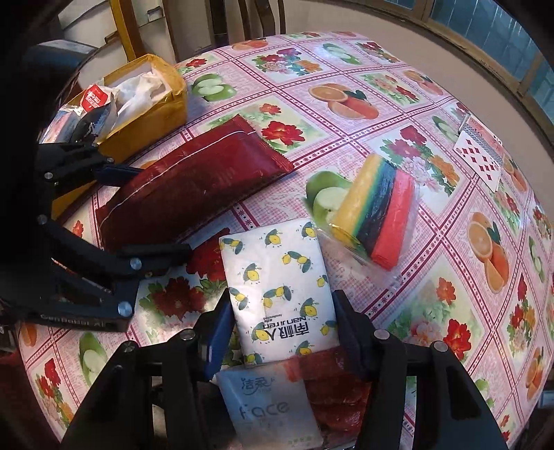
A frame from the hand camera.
The extra depth of point (422,106) over point (339,158) is 2 in.
Measured from the camera, point (221,357) is 3 in away.
The depth of point (182,171) is 5 in.
